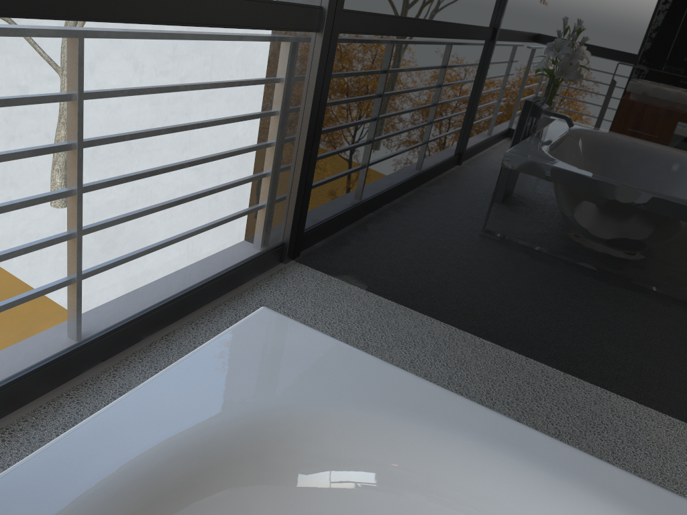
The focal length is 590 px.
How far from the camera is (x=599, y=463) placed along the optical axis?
1.05 metres

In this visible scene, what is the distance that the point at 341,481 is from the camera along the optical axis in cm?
101

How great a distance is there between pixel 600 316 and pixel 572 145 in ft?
2.06

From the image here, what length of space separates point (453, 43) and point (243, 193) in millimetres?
2026

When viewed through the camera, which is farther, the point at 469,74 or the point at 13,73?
the point at 13,73

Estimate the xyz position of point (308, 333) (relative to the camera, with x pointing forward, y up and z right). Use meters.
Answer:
(1.25, -0.17, -0.07)

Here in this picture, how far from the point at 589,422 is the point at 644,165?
87cm

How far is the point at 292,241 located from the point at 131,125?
1171mm

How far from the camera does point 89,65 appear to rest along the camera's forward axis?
2.84 meters

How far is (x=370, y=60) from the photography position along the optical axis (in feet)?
7.44

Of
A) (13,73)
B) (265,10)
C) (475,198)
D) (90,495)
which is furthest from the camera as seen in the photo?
(13,73)

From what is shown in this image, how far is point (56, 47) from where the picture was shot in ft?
8.86

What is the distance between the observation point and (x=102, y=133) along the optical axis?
9.70 ft

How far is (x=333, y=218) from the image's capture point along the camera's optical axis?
8.37 feet

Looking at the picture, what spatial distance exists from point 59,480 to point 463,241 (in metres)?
1.76

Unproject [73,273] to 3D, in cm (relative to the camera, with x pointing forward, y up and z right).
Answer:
(421, -15, -191)

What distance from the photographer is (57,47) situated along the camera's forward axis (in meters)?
2.68

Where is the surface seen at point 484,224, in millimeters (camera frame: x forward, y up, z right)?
(2250, 103, 532)

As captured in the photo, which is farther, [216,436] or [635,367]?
[635,367]

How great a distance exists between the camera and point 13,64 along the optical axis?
259 cm

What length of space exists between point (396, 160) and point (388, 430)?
147cm

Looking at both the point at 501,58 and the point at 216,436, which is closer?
the point at 216,436

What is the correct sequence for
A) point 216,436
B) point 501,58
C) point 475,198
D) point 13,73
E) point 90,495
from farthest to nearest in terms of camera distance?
point 13,73 > point 475,198 > point 501,58 > point 216,436 > point 90,495
